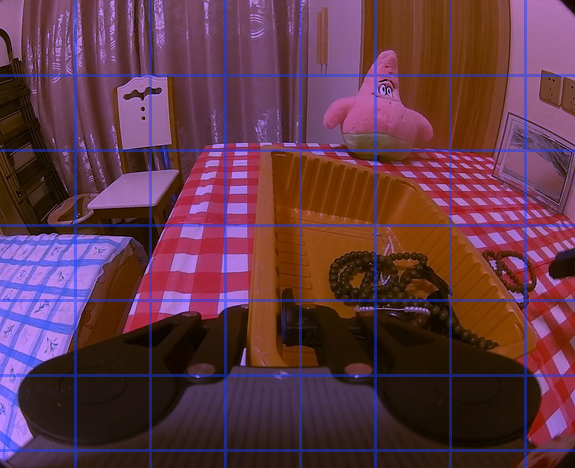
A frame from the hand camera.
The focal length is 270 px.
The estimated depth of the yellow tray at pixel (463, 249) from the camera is 20.4 centimetres.
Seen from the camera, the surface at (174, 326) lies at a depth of 7.7 centimetres.
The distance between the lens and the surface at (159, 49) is 104.9 centimetres.
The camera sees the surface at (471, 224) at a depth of 33.7 centimetres.
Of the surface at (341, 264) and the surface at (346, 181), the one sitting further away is the surface at (346, 181).
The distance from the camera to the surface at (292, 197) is 31.0 centimetres.
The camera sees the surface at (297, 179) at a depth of 30.3 centimetres.
